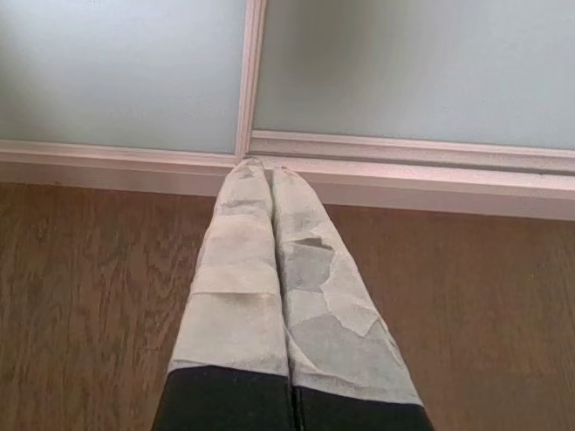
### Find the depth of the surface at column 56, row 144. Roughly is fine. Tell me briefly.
Depth: 0.72 meters.

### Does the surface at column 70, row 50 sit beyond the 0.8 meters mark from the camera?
no

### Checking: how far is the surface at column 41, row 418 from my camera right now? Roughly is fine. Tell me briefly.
Roughly 0.65 meters.

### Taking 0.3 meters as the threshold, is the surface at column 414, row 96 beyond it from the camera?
yes

